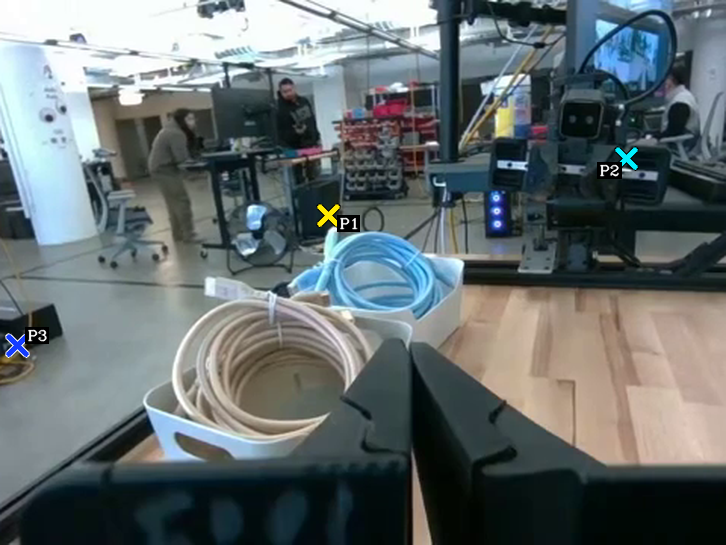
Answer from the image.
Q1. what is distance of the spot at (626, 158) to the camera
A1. Around 0.54 metres.

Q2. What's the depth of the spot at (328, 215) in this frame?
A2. Around 3.82 metres.

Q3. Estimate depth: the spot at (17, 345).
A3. Around 2.68 metres.

